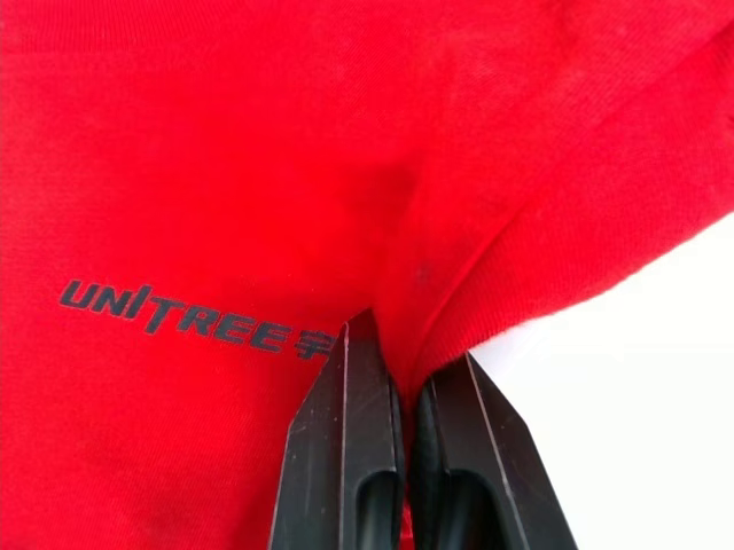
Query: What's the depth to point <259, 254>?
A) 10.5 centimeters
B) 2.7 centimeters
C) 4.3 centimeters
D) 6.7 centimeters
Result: A
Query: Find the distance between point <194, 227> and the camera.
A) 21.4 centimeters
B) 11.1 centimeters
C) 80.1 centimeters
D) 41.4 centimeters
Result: B
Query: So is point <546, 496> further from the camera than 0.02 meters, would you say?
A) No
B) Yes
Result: B
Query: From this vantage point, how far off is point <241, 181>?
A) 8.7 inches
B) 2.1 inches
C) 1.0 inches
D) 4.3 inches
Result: D
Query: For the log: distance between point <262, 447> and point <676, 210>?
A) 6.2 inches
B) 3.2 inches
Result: B
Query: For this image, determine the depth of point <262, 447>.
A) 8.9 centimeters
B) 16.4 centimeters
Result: A
